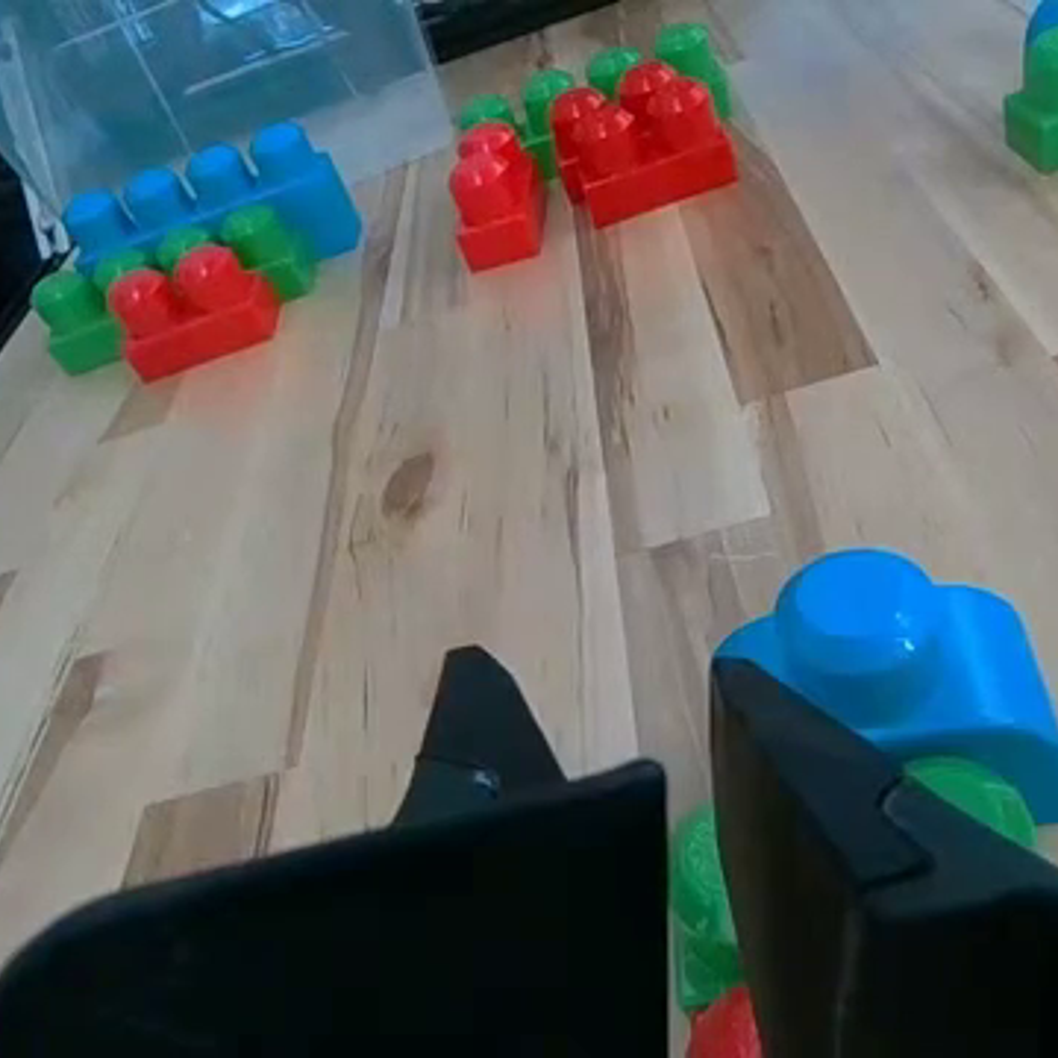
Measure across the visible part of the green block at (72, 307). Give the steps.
Actual size ≈ 4.3 cm
Opposite edges: (59, 272), (94, 365)
Apparent size = √((94 - 59)² + (365 - 272)²) = 99 px
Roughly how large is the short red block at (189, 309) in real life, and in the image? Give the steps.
Actual size ≈ 6.3 cm
Opposite edges: (125, 333), (266, 281)
Apparent size = √((266 - 125)² + (333 - 281)²) = 150 px
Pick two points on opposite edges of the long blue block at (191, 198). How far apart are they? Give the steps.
Actual size ≈ 13.2 cm
Opposite edges: (67, 208), (346, 187)
Apparent size = √((346 - 67)² + (208 - 187)²) = 280 px
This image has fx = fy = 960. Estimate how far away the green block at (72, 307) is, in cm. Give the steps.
Distance from the camera = focal length · actual size / apparent size = 960 · 4.3 / 99 = 41.7 cm
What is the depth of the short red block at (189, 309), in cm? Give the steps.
Distance from the camera = focal length · actual size / apparent size = 960 · 6.3 / 150 = 40.3 cm
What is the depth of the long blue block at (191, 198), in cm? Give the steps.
Distance from the camera = focal length · actual size / apparent size = 960 · 13.2 / 280 = 45.3 cm
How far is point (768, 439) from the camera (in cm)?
27.7
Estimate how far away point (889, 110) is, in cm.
40.1
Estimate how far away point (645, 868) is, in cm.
6.2
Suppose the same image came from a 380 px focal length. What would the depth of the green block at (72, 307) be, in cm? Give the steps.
Distance from the camera = focal length · actual size / apparent size = 380 · 4.3 / 99 = 16.5 cm
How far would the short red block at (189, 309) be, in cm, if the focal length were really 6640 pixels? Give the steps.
Distance from the camera = focal length · actual size / apparent size = 6640 · 6.3 / 150 = 278.9 cm
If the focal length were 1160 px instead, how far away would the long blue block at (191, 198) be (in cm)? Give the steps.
Distance from the camera = focal length · actual size / apparent size = 1160 · 13.2 / 280 = 54.7 cm
